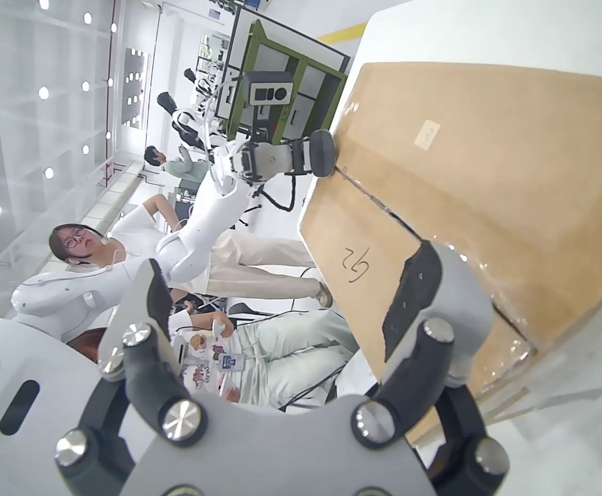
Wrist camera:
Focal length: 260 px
Estimate the camera's range to the box at (377,238). No need to be exact. Say it as you would aloud.
Answer:
twenty-four centimetres
Compute the depth of pixel (304,383) in camera coordinates. No need to be exact. Say it as you would aloud.
Answer:
ninety-one centimetres
Need depth of pixel (315,377) from the camera. No need to be exact. Say it as you would aloud.
Answer:
ninety-two centimetres
Pixel (402,38) is how far from the camera? No need to be exact. Say it as you would aloud.
Answer:
forty-seven centimetres
